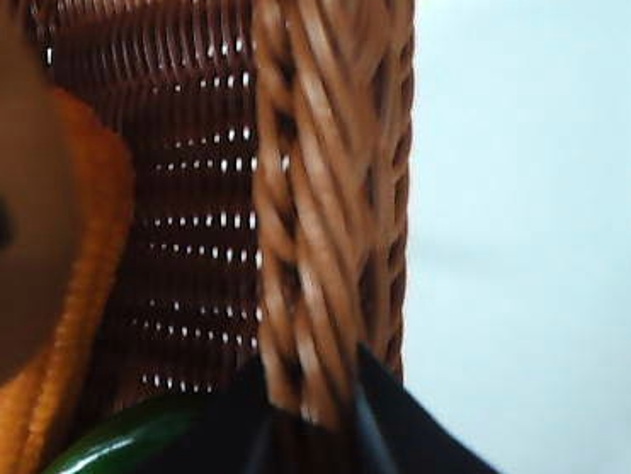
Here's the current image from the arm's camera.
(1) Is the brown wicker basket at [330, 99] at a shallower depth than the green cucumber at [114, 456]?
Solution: Yes.
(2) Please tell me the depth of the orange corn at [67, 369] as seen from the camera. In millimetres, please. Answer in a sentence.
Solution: The distance from the camera to the orange corn at [67, 369] is 202 millimetres.
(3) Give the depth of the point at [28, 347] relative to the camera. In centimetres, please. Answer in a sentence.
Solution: Along the camera's viewing axis, the point at [28, 347] is 17.1 centimetres out.
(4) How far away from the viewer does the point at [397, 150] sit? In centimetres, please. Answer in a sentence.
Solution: The point at [397, 150] has a depth from the camera of 14.3 centimetres.
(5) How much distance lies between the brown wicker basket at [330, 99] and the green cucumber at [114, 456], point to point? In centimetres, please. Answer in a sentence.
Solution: In the real scene, the brown wicker basket at [330, 99] and the green cucumber at [114, 456] are separated by 11.2 centimetres, point to point.
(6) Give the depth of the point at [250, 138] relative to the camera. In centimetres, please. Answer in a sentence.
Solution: The camera is separated from the point at [250, 138] by 19.6 centimetres.
